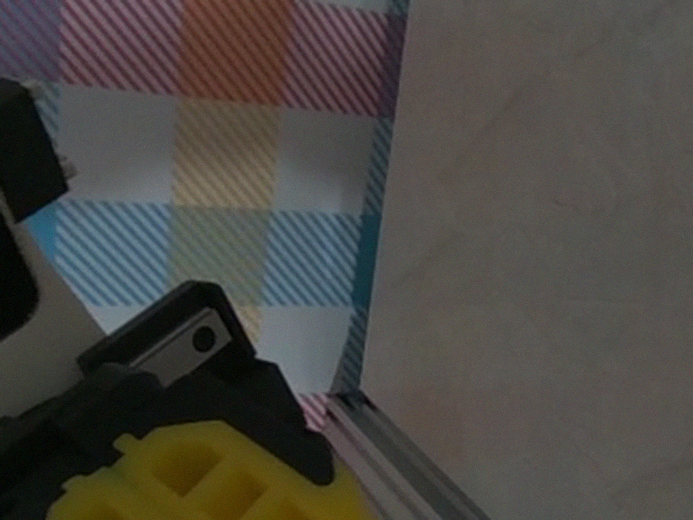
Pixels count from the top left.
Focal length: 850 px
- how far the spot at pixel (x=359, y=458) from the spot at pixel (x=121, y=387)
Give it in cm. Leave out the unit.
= 60.0
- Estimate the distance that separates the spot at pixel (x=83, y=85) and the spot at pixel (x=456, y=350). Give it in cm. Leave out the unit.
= 34.8
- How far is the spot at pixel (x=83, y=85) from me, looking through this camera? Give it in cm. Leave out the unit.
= 66.8
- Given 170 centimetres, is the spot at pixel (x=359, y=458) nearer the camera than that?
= yes
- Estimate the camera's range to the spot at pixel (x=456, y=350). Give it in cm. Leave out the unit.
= 59.2
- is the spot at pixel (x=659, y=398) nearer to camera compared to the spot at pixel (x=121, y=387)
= no
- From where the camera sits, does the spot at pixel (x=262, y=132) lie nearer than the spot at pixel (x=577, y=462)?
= no
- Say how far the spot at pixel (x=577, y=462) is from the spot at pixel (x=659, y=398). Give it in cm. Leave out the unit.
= 7.7
